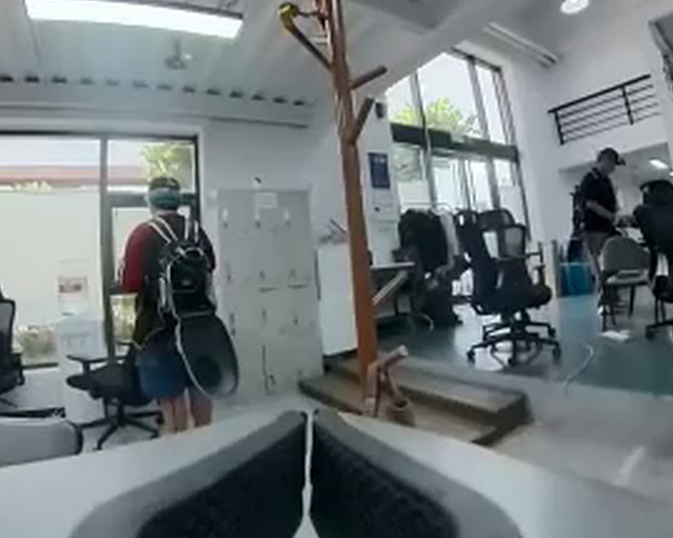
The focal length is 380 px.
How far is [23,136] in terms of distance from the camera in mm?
2706

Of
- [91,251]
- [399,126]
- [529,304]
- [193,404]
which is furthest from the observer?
[399,126]

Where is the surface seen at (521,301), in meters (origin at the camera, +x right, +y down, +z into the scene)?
(1.379, 0.259, 2.687)

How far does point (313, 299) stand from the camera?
3.456 m

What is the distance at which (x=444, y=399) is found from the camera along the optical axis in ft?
7.808

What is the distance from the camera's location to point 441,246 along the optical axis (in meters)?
4.678

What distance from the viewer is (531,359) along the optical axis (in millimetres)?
2610

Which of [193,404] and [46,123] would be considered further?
[46,123]

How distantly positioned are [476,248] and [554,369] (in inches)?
41.35

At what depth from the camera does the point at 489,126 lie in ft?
20.681

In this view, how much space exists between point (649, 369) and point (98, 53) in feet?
14.530

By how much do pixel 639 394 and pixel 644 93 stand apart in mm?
6086

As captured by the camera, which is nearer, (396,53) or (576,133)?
(396,53)

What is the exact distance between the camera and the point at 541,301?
269.5 cm

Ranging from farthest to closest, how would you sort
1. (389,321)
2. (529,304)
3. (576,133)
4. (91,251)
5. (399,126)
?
1. (576,133)
2. (399,126)
3. (389,321)
4. (91,251)
5. (529,304)

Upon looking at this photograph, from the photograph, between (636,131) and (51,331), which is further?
(636,131)

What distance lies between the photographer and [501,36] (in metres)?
5.528

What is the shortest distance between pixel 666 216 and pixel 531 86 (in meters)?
5.713

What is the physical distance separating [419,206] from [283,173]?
2.204m

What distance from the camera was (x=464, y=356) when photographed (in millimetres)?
2969

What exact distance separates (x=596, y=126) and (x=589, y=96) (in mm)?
569

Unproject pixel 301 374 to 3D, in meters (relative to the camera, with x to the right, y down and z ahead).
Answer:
(-0.308, 0.944, 3.338)

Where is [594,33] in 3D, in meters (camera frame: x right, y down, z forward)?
(4.701, -4.088, 5.291)
